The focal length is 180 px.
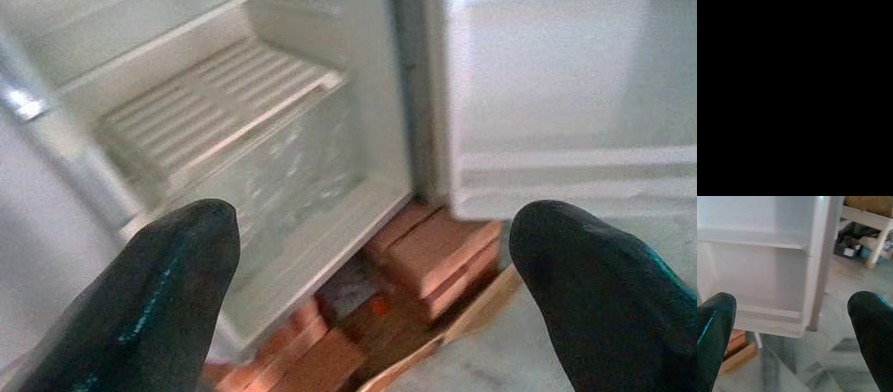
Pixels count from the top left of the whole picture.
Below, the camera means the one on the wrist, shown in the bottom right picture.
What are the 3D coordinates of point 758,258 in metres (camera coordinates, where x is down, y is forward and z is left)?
(-0.104, 0.518, 0.105)

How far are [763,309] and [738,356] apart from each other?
37.2 cm

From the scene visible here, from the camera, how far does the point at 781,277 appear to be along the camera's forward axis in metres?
0.543

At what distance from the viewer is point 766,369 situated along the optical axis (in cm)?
83.9

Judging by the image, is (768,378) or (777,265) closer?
(777,265)

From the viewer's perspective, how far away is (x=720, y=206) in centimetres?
43.6

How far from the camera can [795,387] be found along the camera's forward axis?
2.639ft

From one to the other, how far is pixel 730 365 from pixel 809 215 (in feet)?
2.338

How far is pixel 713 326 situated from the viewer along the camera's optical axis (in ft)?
0.221

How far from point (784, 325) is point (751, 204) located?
362 mm

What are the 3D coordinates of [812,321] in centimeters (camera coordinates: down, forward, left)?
(9.0, 60.5, -5.7)

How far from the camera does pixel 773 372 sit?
0.834 m

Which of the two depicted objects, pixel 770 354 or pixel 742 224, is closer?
pixel 742 224

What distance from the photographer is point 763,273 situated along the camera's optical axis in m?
0.550

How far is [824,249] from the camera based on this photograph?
43.8cm

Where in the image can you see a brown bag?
(878,200)

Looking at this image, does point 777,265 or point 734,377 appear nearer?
point 777,265

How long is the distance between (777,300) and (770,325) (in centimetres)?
8.6
